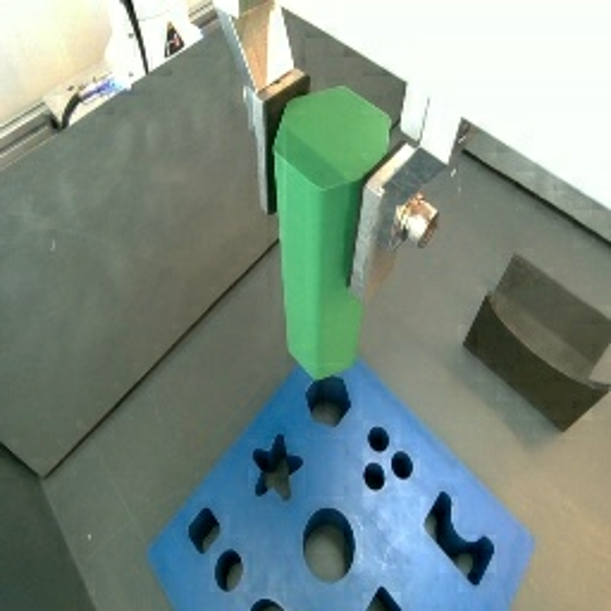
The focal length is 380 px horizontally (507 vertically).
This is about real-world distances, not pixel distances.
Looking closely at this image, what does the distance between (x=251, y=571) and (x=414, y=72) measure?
0.302 metres

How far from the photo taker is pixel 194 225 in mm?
448

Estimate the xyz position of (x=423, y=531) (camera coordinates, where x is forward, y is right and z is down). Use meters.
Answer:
(0.307, 0.104, 0.138)

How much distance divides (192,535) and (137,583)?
0.253ft

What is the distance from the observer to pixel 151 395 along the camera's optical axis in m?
0.425

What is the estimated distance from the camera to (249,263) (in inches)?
19.49

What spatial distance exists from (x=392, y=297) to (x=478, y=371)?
4.63 inches

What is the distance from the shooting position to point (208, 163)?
451mm

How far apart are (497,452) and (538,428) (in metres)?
0.051

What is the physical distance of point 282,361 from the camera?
437 mm

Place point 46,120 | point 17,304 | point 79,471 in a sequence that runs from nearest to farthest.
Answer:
point 17,304 < point 79,471 < point 46,120

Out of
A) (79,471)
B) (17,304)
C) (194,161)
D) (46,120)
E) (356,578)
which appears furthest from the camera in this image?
(46,120)

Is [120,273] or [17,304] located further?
[120,273]

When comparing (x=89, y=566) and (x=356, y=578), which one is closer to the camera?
(x=356, y=578)

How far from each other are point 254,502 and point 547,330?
362 millimetres

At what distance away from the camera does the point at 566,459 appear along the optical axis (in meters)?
0.375

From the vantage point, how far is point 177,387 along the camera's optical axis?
428mm

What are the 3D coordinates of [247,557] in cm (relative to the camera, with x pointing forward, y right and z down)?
(30.4, -4.2, 15.3)

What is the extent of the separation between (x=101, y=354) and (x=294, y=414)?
0.217 metres

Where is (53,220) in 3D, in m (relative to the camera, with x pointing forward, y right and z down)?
(0.358, -0.236, -0.063)

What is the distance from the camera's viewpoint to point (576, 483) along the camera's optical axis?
364 millimetres

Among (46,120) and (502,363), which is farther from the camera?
(46,120)

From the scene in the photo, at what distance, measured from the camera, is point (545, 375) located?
0.372 meters
